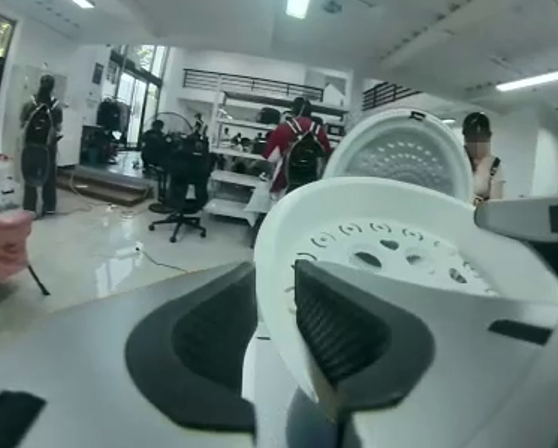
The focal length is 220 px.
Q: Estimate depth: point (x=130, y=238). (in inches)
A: around 86.8 inches
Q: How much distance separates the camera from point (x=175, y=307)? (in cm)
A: around 7.9 centimeters
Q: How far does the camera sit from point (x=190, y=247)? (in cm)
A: around 236.4 centimeters
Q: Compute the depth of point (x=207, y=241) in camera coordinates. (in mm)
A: around 2557 millimeters
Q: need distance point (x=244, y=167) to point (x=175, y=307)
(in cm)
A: around 362.0 centimeters
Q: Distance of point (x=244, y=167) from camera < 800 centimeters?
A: yes
